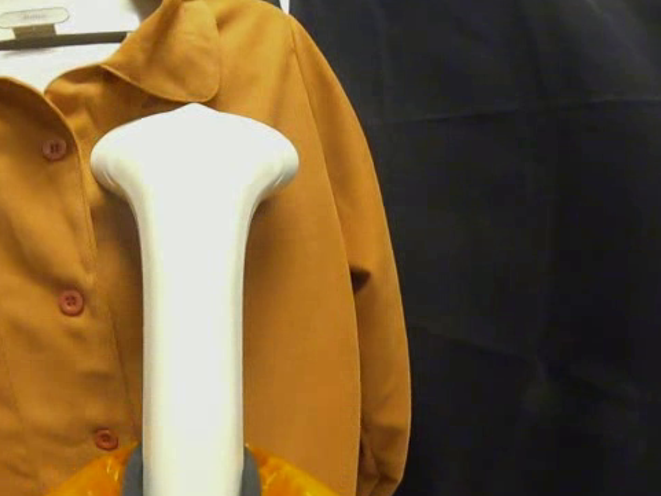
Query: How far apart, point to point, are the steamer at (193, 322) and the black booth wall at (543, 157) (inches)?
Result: Somewhere around 24.3 inches.
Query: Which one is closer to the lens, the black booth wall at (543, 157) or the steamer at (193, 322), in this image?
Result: Looks like the steamer.
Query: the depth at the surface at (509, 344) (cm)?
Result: 64.9 centimetres from the camera.
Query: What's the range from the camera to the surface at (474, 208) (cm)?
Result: Roughly 70.3 centimetres from the viewpoint.
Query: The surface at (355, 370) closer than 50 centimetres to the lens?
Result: Yes
